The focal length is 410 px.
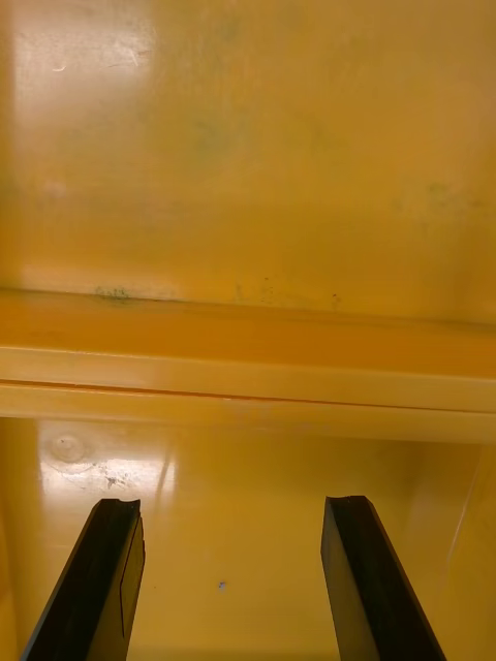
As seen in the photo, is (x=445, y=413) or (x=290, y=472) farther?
(x=290, y=472)

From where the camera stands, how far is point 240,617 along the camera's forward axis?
0.289 m

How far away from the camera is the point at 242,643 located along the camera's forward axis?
297mm

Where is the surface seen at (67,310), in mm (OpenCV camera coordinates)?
(-85, -5, 203)

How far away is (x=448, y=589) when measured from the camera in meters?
0.281

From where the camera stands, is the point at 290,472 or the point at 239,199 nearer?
the point at 239,199

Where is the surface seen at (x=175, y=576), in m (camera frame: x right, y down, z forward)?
(-0.043, 0.176, 0.276)

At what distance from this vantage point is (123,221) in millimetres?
205

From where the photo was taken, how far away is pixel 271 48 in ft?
0.596

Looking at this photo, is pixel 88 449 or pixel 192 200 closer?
pixel 192 200

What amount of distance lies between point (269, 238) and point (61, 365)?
115 mm

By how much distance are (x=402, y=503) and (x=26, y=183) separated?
28.7 cm

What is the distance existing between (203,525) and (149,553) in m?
0.043

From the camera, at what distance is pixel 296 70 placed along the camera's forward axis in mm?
185

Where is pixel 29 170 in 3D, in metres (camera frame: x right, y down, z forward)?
(-0.102, -0.073, 0.197)

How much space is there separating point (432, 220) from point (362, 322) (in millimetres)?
63

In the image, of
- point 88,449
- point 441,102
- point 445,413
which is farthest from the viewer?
point 88,449

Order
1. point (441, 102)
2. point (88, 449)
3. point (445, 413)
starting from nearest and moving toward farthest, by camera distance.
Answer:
point (445, 413) → point (441, 102) → point (88, 449)

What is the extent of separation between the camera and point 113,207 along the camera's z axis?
202 millimetres

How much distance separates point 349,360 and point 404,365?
0.076 feet

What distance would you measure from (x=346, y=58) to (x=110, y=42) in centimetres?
10.7

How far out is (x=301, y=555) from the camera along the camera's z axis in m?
0.272

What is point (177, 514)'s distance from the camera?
0.260 meters
